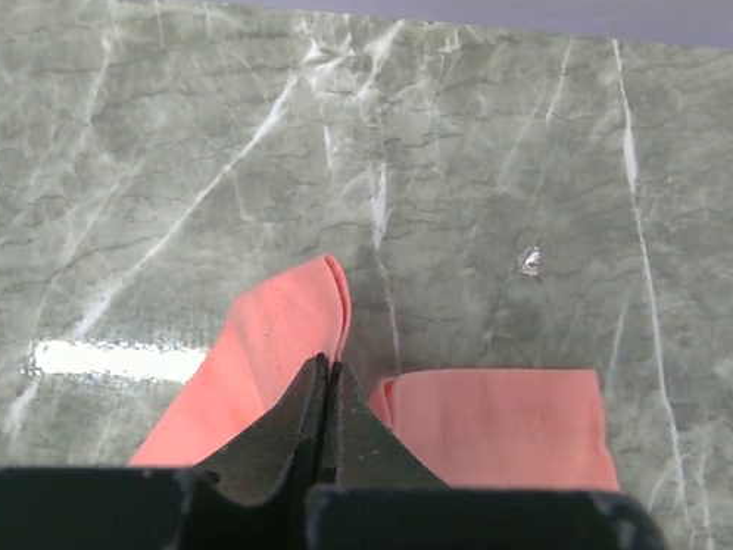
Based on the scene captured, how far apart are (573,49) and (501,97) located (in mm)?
36

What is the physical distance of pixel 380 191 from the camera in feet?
0.705

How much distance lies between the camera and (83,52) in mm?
212

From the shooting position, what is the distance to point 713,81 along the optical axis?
0.233 meters

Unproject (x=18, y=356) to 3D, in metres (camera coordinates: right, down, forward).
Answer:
(-0.121, 0.028, 0.195)

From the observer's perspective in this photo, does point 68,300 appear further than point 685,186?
No

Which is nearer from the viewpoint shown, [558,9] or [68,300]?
[68,300]

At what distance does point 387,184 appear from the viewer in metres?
0.215

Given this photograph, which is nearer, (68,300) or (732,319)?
(68,300)

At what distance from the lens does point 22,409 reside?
0.632 ft

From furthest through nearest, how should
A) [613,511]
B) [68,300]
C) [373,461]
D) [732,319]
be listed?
[732,319] > [68,300] > [373,461] > [613,511]

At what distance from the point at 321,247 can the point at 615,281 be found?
0.366ft

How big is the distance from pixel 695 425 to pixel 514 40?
16.2cm

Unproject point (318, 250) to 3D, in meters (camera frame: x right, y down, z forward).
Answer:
(-0.017, -0.009, 0.210)

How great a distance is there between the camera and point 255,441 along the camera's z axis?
0.089 meters

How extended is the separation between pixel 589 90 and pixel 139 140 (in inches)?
6.75

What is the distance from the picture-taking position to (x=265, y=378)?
0.195 m

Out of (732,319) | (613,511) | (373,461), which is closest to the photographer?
(613,511)

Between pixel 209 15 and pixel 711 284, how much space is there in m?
0.216

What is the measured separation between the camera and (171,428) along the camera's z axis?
0.195 m

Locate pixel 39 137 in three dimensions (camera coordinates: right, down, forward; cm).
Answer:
(-11.8, -4.9, 20.6)

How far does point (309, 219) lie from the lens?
0.211 metres

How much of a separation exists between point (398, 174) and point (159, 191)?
8.7cm
